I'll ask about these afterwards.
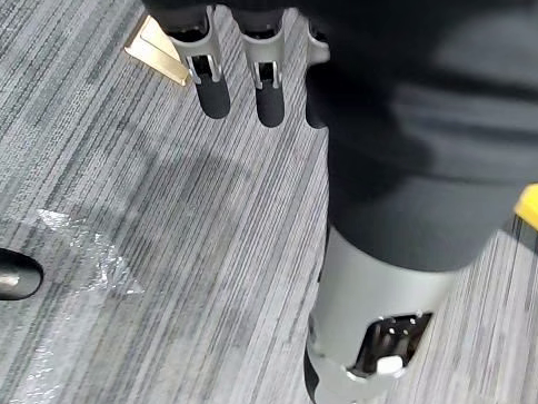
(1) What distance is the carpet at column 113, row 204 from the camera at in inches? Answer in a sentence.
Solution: In camera coordinates, the carpet at column 113, row 204 has a depth of 24.3 inches.
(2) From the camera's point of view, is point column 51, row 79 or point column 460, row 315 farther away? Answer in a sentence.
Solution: Comparing how far point column 460, row 315 and point column 51, row 79 are from the camera, the farther is point column 460, row 315.
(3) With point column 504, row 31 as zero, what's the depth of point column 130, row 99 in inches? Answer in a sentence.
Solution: The range offset of point column 130, row 99 beyond point column 504, row 31 is 23.2 inches.
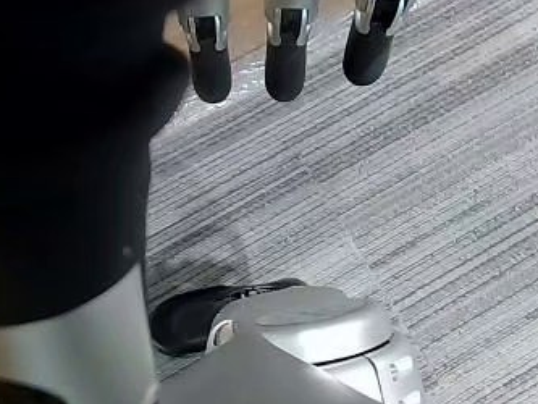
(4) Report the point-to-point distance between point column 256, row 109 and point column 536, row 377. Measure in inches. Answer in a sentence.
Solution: The estimated distance from point column 536, row 377 to point column 256, row 109 is 17.2 inches.
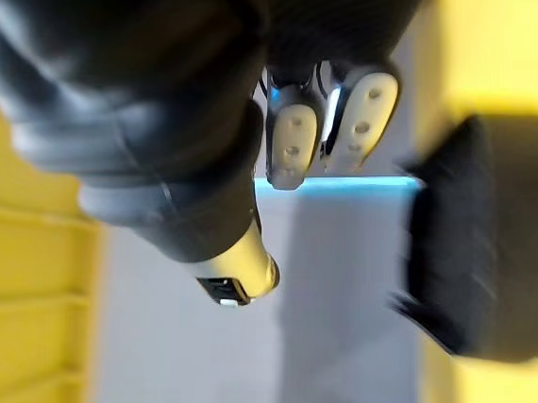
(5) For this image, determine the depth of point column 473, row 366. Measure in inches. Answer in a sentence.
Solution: From the look of it, point column 473, row 366 is 7.1 inches from the camera.
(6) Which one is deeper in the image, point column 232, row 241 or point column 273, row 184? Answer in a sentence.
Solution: Measured from the camera, the farther of point column 273, row 184 and point column 232, row 241 is point column 273, row 184.
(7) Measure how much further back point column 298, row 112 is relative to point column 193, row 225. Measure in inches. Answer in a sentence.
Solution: Along the viewing axis, point column 298, row 112 lies beyond point column 193, row 225 by 1.1 inches.
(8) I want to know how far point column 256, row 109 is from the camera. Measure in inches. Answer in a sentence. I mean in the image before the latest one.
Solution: The z-distance from the camera to point column 256, row 109 is 23.4 inches.
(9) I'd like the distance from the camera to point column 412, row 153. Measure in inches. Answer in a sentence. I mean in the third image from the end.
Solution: In camera coordinates, point column 412, row 153 has a depth of 2.6 inches.
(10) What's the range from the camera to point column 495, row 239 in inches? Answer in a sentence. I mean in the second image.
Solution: The distance between the lens and point column 495, row 239 is 22.7 inches.
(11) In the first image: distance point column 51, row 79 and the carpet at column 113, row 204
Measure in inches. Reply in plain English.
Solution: Straight-line distance, point column 51, row 79 to the carpet at column 113, row 204: 8.9 inches.
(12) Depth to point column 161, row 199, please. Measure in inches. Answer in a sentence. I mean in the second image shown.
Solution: The camera sees point column 161, row 199 at a depth of 22.3 inches.
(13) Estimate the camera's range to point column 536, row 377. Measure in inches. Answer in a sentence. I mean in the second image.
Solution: Point column 536, row 377 sits 22.0 inches from the camera.
